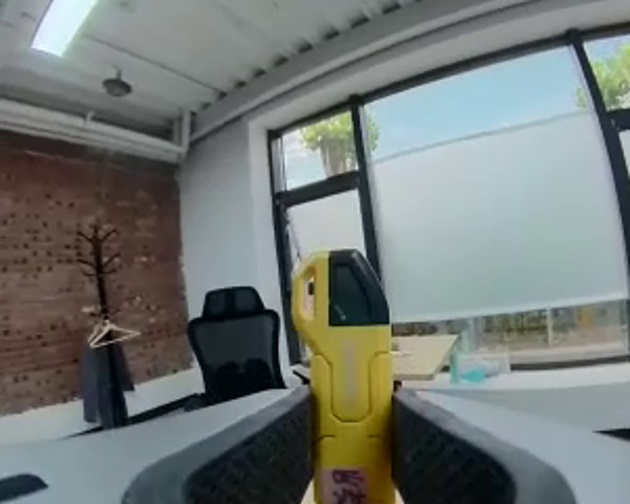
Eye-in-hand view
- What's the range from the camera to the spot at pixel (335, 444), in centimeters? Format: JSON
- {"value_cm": 9}
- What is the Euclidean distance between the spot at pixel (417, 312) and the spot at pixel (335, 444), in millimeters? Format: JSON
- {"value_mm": 2121}
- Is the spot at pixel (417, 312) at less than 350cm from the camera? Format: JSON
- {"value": true}
